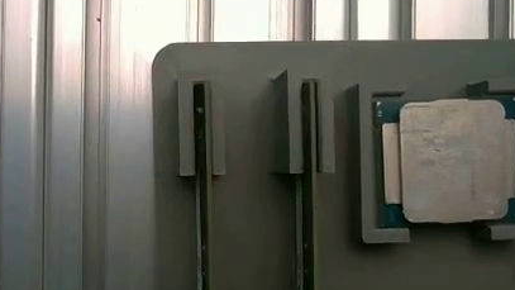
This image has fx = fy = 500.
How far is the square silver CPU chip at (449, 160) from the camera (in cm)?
17.7
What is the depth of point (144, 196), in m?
0.190
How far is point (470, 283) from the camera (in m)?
0.187
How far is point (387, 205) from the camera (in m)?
0.176
